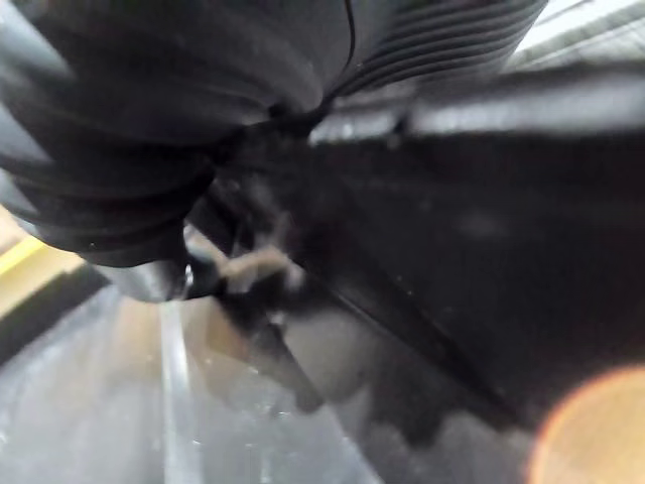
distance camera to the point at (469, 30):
8.4 centimeters
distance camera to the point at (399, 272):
6.3 centimeters
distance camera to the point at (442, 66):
8.7 centimeters
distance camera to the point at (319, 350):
8.7 centimeters
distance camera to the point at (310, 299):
9.0 centimeters
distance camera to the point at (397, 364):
6.7 centimeters
